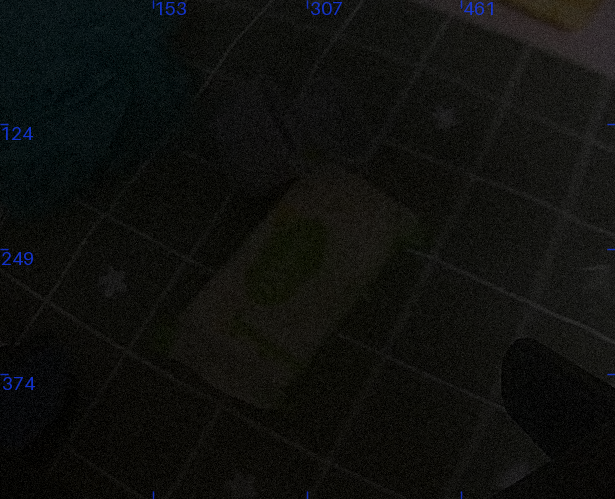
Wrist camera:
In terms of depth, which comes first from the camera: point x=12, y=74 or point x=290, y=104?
point x=12, y=74
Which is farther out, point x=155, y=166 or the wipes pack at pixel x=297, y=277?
point x=155, y=166
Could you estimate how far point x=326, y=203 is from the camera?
0.284 m
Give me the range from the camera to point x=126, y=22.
0.259 m
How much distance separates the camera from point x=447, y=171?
0.311 m
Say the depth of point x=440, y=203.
0.304 m
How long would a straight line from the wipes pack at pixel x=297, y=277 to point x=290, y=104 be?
0.102 m
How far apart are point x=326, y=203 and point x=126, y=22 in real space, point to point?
0.114 m
